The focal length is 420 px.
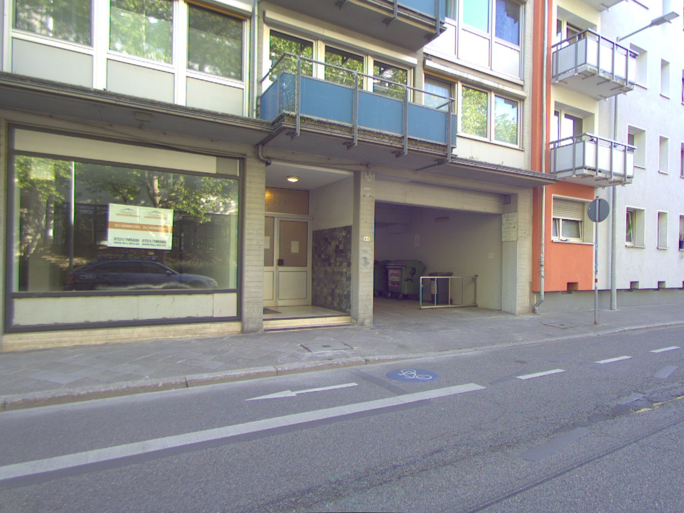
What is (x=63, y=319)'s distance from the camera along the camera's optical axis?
22.9 ft

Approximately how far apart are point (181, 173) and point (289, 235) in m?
3.80

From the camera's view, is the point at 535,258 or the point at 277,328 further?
the point at 535,258

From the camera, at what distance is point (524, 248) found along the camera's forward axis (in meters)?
12.1

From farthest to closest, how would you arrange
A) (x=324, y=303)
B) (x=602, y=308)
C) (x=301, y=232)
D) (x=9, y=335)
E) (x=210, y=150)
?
(x=602, y=308) > (x=301, y=232) > (x=324, y=303) > (x=210, y=150) > (x=9, y=335)

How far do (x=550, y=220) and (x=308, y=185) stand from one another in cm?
774

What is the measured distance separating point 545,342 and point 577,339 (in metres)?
0.96

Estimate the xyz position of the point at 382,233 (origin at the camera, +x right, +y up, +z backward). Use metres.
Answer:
(1.76, 0.96, -18.24)

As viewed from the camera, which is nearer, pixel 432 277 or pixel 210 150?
pixel 210 150

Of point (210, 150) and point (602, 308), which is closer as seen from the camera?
point (210, 150)

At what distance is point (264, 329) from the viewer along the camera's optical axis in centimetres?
834

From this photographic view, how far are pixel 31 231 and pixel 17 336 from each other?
5.50 meters

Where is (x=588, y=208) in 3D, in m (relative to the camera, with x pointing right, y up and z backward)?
(6.52, 1.21, -10.90)

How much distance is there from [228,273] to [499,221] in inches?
322

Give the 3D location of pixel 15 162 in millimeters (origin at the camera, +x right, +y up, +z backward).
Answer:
(-5577, 1550, -7416)

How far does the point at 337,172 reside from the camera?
9.79m

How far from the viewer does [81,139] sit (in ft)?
23.0

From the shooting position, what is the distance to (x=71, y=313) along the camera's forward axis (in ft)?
23.0

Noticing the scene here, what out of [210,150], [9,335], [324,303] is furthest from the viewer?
[324,303]

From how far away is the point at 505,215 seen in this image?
12233 mm

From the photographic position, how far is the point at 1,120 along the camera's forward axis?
6.56 metres

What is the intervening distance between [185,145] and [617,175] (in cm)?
1190

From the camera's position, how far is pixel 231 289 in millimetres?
8217
